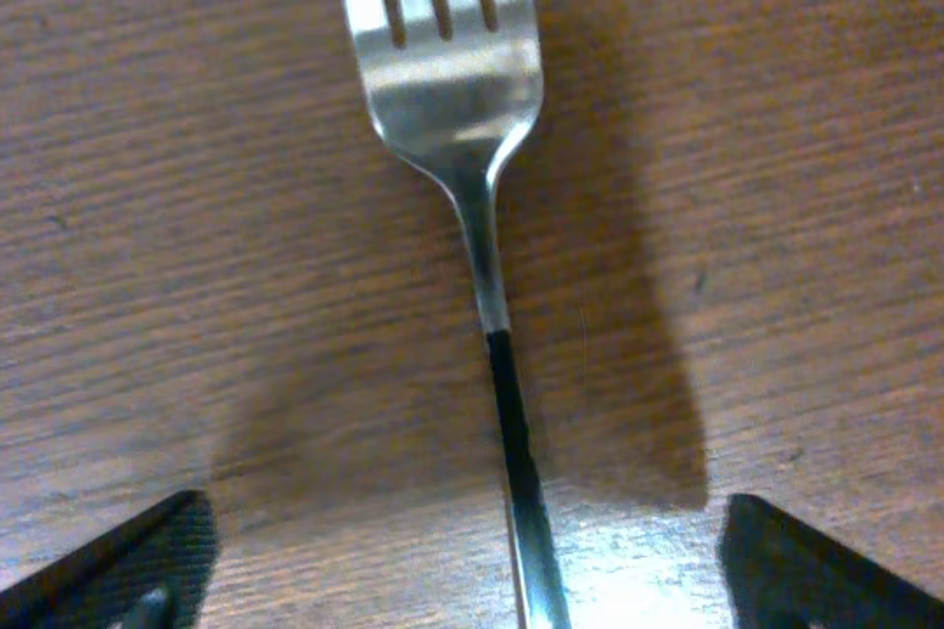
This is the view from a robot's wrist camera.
1. What's the lateral misalignment of the fork relative to the jaws (millimetres)? Return JSON. Count right as positive.
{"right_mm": -2}
2. How far is the fork displaced vertically from the end effector's aim, in the end effector frame (millimetres)? Return JSON. Count down as positive.
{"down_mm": -71}
3. Along the line the hand is pointing, how far ahead of the fingertips does the fork lie (millimetres)? Return JSON.
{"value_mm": 15}
